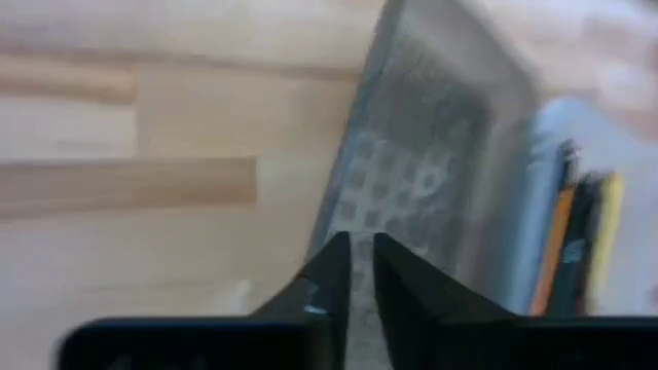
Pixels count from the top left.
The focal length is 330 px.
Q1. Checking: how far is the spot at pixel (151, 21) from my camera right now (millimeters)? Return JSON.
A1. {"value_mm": 149}

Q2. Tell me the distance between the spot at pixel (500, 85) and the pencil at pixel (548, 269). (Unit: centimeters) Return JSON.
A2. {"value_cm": 13.8}

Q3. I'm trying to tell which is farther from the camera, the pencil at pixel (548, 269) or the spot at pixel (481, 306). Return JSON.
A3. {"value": "pencil at pixel (548, 269)"}

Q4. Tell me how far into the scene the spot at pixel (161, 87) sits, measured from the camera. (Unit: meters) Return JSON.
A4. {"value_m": 0.150}

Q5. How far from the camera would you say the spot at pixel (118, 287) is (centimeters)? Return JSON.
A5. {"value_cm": 13.8}

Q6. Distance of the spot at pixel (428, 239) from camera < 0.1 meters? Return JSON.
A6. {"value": false}

